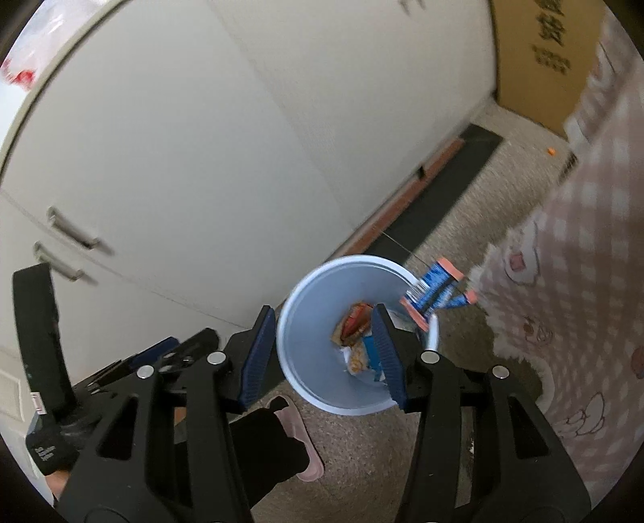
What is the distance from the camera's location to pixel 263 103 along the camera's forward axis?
312mm

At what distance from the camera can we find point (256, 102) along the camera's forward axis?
0.998 feet

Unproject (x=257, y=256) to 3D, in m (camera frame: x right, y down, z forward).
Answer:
(-0.131, 0.016, 0.485)

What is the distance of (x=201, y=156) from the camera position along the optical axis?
30.3 centimetres

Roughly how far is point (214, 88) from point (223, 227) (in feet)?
0.749

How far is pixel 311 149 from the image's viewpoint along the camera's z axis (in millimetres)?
414

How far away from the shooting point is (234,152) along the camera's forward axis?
33.2cm

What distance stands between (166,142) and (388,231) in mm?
587

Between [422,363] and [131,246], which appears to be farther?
[131,246]

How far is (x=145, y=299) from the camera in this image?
1.191 feet

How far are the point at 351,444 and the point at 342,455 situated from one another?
39 mm

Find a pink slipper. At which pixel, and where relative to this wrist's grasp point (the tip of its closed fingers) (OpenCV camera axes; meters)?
[291, 420], offset (-0.079, 0.391, 0.376)

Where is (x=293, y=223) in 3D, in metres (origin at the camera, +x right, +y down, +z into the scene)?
(-0.060, -0.050, 0.495)

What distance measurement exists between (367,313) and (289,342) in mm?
204

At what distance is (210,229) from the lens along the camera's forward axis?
15.05 inches

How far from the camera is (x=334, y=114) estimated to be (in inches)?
15.57

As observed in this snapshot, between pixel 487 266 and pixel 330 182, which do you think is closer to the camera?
pixel 487 266

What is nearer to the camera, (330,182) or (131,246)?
(131,246)
